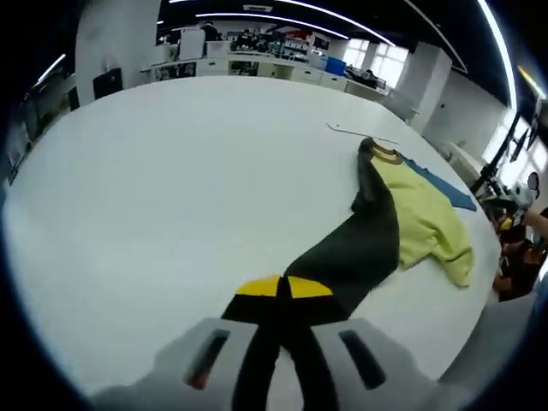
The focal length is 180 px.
Q1. Quick one: point (144, 233) nearer the lens than point (288, 68)? Answer yes or no.
A1. Yes

Q2. How far does point (187, 157) sit from point (296, 56)? A rough figure will do.
A2. 6.3 m

Q3. which one closer to camera, point (313, 293) or point (187, 157)?
A3. Point (313, 293)

Q4. Find how much deeper point (296, 56) is than point (260, 59) in this image. A rough figure will do.
A4. 2.7 m

Q5. Give me the depth of point (398, 105). A rough figure will do.
A5. 2.1 m

Q6. What is the direct line distance between point (313, 293) and point (144, 233)? A rough figure will do.
A6. 0.2 m

Q7. How far are point (288, 68) and point (398, 105) from each other? A rough figure will do.
A7. 1.8 m

